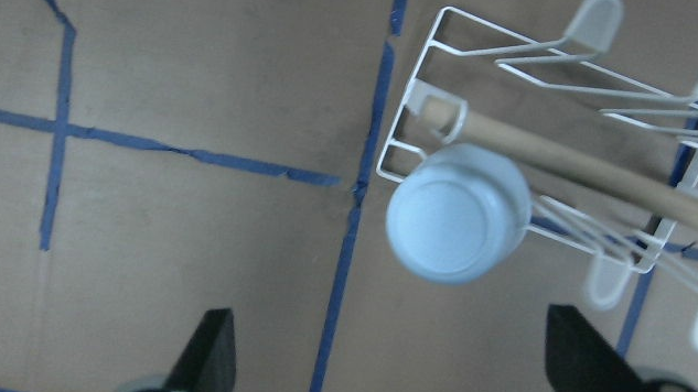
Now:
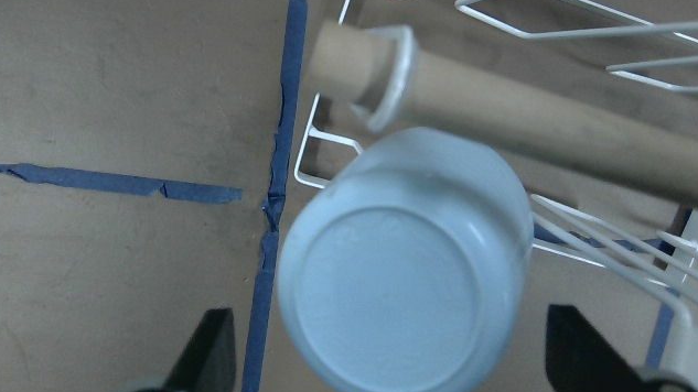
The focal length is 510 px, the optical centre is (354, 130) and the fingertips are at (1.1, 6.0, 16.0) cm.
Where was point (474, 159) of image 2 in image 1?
[495, 162]
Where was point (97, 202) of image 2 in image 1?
[244, 178]
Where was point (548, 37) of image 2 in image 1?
[559, 88]
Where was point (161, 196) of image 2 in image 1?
[286, 177]
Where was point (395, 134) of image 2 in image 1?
[453, 146]
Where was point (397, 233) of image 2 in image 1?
[451, 194]
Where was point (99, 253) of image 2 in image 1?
[242, 213]
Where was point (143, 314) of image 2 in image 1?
[265, 256]
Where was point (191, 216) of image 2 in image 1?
[304, 193]
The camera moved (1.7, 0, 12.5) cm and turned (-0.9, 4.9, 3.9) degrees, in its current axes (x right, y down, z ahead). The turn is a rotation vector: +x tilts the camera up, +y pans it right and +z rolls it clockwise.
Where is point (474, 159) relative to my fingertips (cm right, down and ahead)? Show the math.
In image 1: (495, 162)
Lens distortion: small
With the camera's turn undone = (495, 162) rotated by (0.9, -4.9, -3.9) degrees = (451, 145)
Shift in x = 451 - 474 = -23 px
Pixels from centre = 451 - 354 = 97 px
Depth = (focal length * move right - pixels from centre * move ahead) / shift = (510 * 1.7 - 97 * 12.5) / (-23) = (867 - 1212.5) / (-23) = -345.5 / (-23) = 15.0 cm
Right of the camera = (x - centre x) * depth / focal length = (474 - 354) * 15.0 / 510 = 3.5 cm
Down from the camera = (y - centre y) * depth / focal length = (159 - 130) * 15.0 / 510 = 0.9 cm
From the fingertips = (right, down, depth) - fingertips = (3.5, 0.9, 15.0) - (1.1, 6.0, 16.0) = (2.4, -5.1, -1.0) cm
Between the fingers? no
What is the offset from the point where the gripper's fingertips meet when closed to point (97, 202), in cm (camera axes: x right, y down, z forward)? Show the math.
In image 1: (244, 178)
Lens distortion: small
With the camera's turn undone = (244, 178) rotated by (0.9, -4.9, -3.9) degrees = (201, 180)
Shift in x = 201 - 97 = 104 px
Pixels from centre = 201 - 354 = -153 px
Depth = (focal length * move right - pixels from centre * move ahead) / shift = (510 * 1.7 - (-153) * 12.5) / 104 = (867 - (-1912.5)) / 104 = 2779.5 / 104 = 26.7 cm
Right of the camera = (x - centre x) * depth / focal length = (97 - 354) * 26.7 / 510 = -13.5 cm
Down from the camera = (y - centre y) * depth / focal length = (202 - 130) * 26.7 / 510 = 3.8 cm
From the fingertips = (right, down, depth) - fingertips = (-13.5, 3.8, 26.7) - (1.1, 6.0, 16.0) = (-14.6, -2.2, 10.7) cm
Between the fingers? no
